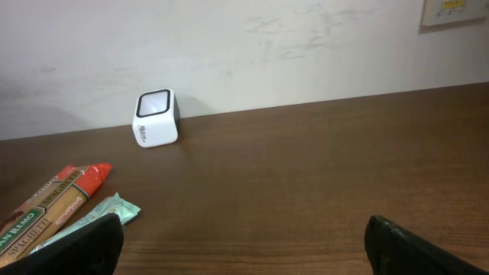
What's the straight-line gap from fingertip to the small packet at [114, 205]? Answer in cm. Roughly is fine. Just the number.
30
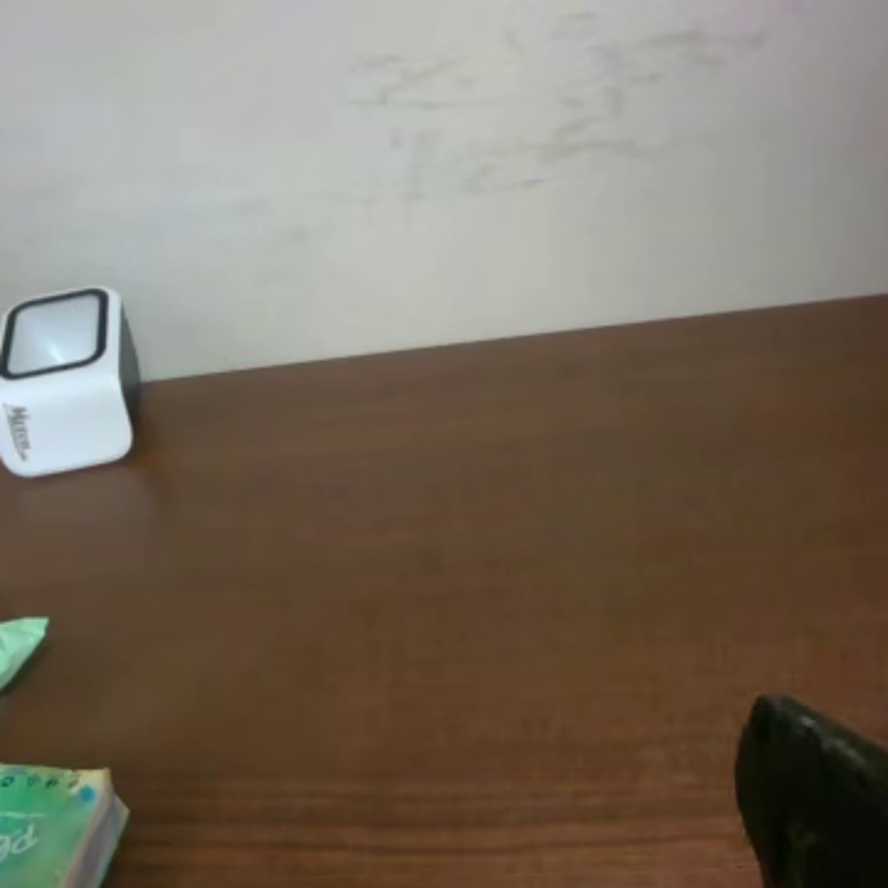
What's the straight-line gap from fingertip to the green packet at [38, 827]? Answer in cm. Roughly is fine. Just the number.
22
